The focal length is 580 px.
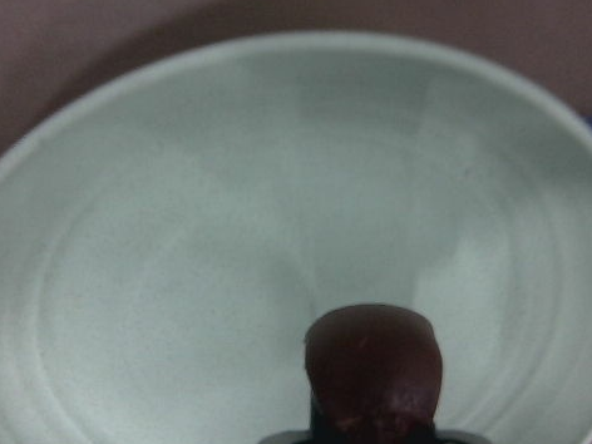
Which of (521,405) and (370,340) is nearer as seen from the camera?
(370,340)

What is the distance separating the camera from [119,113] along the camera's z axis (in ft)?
0.410

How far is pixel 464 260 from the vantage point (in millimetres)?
175

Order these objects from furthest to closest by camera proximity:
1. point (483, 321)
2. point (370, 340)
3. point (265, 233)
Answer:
point (483, 321) → point (265, 233) → point (370, 340)

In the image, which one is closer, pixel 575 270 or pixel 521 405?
pixel 575 270

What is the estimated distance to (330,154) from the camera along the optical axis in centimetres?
15.1

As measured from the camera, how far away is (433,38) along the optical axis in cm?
14.2

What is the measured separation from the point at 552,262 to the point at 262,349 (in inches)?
3.64

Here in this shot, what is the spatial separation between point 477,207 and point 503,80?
52 millimetres

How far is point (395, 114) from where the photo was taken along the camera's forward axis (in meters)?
0.144

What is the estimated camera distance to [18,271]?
0.152m

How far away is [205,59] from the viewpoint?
113mm

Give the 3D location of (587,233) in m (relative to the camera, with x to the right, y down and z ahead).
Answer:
(0.081, 0.003, 0.159)

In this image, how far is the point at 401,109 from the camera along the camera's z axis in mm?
142

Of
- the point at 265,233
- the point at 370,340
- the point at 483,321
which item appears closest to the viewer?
the point at 370,340

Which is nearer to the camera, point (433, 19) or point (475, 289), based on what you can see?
point (433, 19)

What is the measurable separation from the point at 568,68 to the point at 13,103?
14.1 cm

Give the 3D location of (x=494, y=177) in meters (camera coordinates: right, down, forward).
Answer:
(0.055, -0.012, 0.158)

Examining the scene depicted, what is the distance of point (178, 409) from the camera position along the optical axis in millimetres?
193

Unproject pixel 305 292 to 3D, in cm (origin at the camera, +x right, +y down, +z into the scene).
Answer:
(0.3, 2.1, 17.5)

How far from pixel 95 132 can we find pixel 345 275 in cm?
8.2

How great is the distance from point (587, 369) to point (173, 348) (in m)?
0.130

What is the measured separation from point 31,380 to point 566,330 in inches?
6.40
